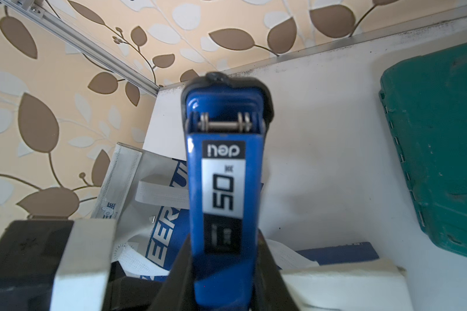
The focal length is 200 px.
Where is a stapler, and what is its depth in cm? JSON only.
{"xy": [219, 179], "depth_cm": 5.6}
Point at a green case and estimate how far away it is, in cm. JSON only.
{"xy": [445, 148], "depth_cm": 23.7}
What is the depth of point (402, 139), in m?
0.272
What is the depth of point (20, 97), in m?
0.515
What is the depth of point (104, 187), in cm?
26.2
